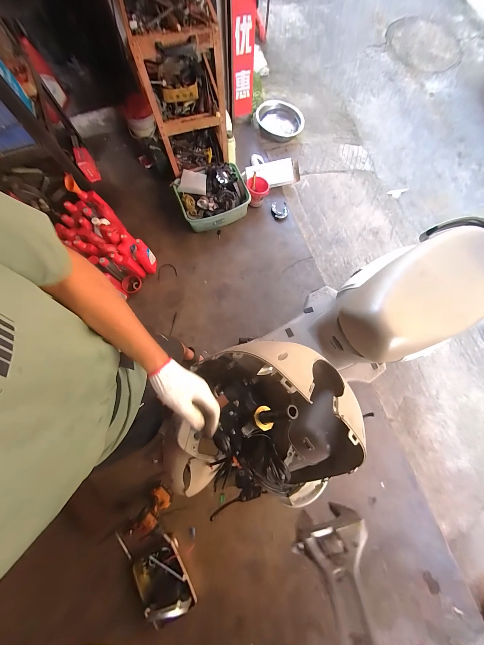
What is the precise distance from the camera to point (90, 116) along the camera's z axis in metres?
1.628

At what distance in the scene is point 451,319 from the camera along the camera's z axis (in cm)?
64.9

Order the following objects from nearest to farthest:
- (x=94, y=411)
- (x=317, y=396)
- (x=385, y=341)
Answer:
1. (x=94, y=411)
2. (x=317, y=396)
3. (x=385, y=341)

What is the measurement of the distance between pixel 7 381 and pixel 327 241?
1774 millimetres

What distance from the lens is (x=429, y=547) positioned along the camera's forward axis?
118.1 centimetres

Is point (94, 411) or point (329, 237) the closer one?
point (94, 411)

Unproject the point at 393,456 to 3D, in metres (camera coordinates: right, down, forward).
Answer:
(0.828, 0.737, 1.244)

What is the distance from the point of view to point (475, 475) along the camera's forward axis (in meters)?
1.384

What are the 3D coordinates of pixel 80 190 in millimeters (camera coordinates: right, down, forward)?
(-989, -815, 1394)

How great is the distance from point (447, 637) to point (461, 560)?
1.241 feet

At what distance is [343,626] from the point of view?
220 mm

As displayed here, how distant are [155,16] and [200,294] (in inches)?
46.53

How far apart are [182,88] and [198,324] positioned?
1.216 metres

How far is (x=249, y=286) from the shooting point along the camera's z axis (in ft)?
4.919

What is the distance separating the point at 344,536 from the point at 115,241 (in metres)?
1.585

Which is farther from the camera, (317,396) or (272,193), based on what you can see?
(272,193)

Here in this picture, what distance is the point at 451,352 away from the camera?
164.8cm

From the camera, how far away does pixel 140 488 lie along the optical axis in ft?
4.096

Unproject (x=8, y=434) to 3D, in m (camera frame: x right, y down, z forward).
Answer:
(-0.215, 0.103, 0.209)

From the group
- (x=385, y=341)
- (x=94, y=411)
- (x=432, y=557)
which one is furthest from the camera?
(x=432, y=557)

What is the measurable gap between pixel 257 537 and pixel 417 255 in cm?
153.6

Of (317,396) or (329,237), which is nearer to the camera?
(317,396)

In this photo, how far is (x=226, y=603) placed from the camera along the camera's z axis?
1.127 m
